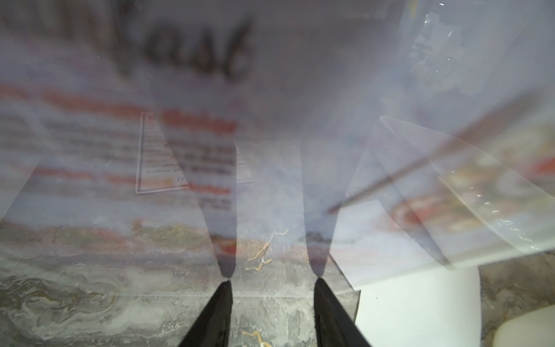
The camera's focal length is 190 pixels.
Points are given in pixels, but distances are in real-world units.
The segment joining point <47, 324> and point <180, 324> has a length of 8 cm.
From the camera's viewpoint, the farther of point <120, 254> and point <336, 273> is point <336, 273>.
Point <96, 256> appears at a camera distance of 14 cm.
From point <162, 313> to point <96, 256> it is 6 cm.
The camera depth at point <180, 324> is 15 cm.
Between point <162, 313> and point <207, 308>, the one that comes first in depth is point <207, 308>.
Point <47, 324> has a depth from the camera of 13 cm.
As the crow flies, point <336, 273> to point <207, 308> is 14 cm.
